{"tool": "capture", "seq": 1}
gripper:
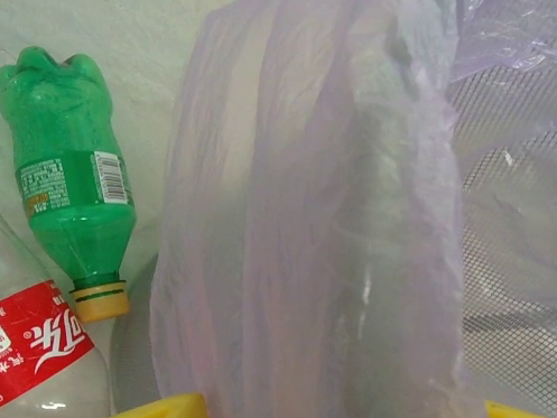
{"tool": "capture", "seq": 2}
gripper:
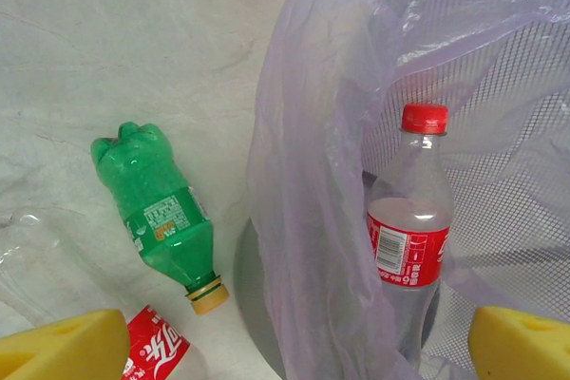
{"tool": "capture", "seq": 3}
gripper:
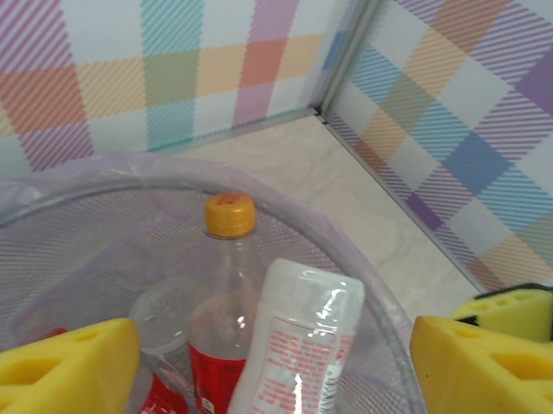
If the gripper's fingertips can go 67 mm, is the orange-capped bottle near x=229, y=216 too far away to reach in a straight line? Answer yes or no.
Yes
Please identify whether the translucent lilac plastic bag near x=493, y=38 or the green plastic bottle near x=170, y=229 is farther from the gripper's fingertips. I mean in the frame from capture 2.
The green plastic bottle
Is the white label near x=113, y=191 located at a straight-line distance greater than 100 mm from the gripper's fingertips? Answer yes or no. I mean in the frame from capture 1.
Yes
